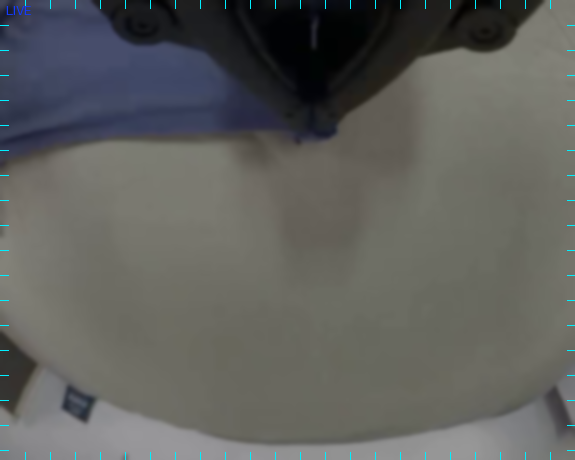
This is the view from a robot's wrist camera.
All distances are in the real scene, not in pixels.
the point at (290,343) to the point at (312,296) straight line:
68 mm
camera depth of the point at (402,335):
209 mm
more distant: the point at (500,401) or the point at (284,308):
the point at (500,401)
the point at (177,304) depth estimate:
211 mm
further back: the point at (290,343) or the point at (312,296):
the point at (290,343)
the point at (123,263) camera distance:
195 mm
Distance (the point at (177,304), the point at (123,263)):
63 mm
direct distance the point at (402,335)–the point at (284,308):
120 mm
